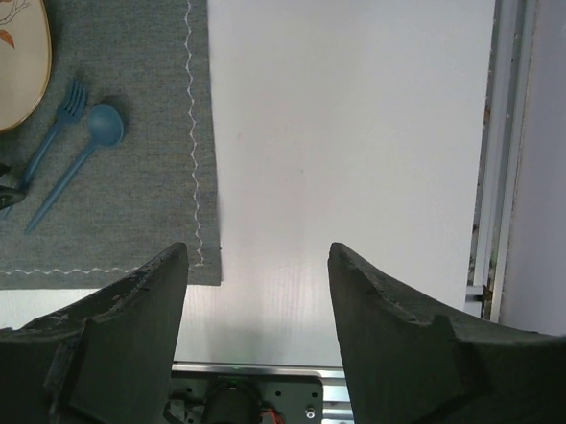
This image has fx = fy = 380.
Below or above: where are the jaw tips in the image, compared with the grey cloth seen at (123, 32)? below
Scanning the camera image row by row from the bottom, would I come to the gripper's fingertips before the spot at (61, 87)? yes
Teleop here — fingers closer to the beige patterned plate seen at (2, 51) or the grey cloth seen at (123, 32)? the grey cloth
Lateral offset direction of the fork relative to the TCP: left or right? left
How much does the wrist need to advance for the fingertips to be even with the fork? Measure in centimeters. 23.8 centimeters
